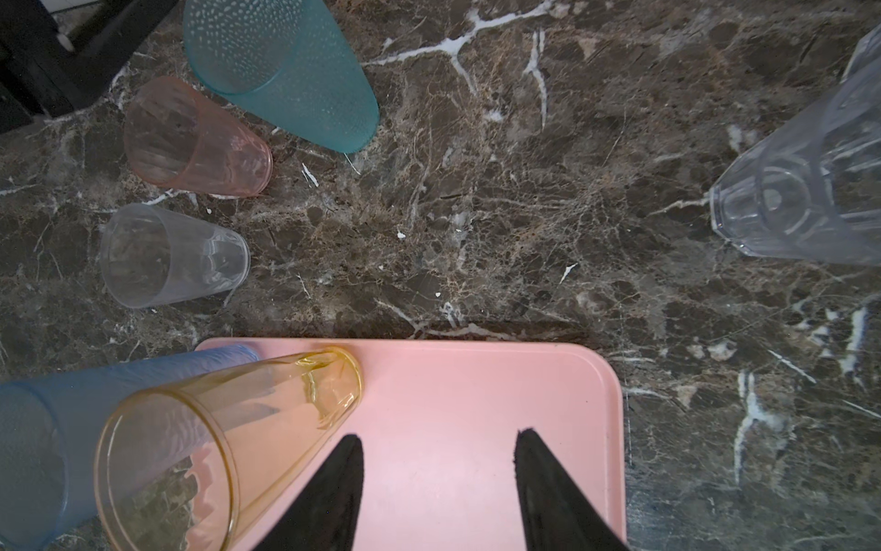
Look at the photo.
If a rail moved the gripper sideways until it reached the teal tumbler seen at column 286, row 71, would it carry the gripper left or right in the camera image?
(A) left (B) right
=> A
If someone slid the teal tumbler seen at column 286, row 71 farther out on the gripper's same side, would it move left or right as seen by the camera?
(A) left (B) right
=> A
